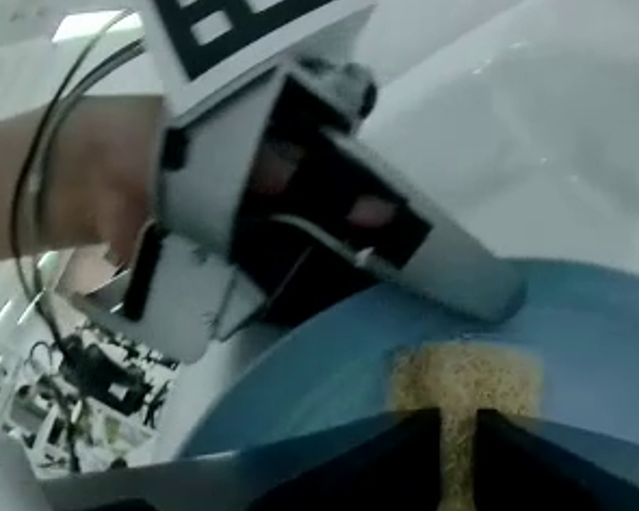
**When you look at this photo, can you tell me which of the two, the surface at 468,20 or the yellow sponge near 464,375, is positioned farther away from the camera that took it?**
The surface at 468,20.

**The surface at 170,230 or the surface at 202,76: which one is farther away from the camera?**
The surface at 170,230.

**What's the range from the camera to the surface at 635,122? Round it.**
11 centimeters.

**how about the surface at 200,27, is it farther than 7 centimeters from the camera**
Yes.

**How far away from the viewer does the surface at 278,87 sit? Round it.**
9 centimeters.

